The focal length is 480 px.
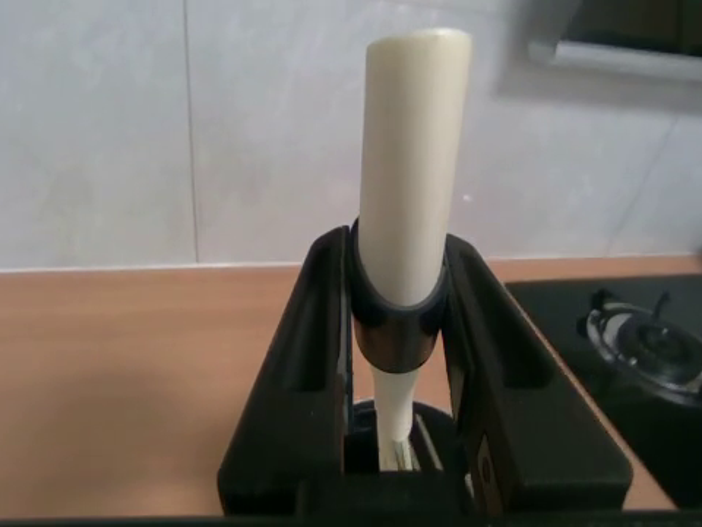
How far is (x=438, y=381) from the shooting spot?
0.546m

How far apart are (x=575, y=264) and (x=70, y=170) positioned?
0.851 m

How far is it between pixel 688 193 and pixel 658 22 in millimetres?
476

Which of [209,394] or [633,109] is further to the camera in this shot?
[633,109]

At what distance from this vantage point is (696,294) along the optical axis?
34.39 inches

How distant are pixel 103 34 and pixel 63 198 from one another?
0.222 metres

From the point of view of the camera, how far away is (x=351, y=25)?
56.8cm

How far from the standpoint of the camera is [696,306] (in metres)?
0.841

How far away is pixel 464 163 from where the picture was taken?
0.723 m

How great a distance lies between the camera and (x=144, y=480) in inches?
16.66

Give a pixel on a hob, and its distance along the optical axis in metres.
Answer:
(653, 344), 0.720 metres

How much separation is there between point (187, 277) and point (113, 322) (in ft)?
0.392

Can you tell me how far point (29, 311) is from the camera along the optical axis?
560 mm

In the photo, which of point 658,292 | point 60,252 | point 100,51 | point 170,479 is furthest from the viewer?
point 658,292

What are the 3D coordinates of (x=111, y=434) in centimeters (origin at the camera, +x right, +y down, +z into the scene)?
(-23.1, 16.5, 45.4)

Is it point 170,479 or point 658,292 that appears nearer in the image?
point 170,479

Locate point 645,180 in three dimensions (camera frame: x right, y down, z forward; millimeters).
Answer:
(535, -150, 840)

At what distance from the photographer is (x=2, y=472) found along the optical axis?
1.337 ft
